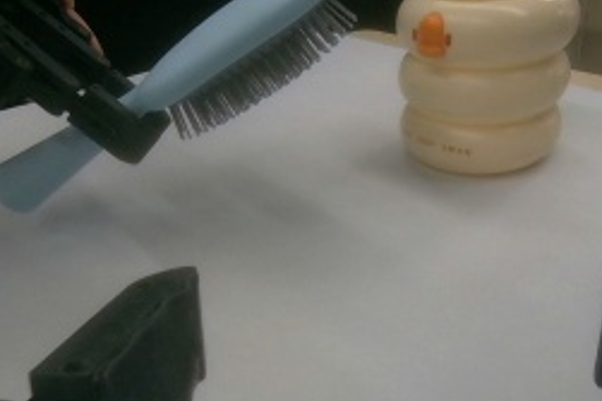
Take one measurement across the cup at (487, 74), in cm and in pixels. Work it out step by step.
Physical span ≈ 9.8 cm
Endpoints: (399, 74), (569, 74)
Span in the image = 569 - 399 = 170 px
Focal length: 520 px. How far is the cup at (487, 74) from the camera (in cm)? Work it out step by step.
Depth = focal length · physical span / span in the image = 520 · 9.8 / 170 = 30.0 cm
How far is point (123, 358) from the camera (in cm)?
6.8
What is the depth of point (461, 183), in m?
0.317
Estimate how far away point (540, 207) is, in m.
0.291
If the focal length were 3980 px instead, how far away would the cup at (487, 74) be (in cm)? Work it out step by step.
Depth = focal length · physical span / span in the image = 3980 · 9.8 / 170 = 229.4 cm
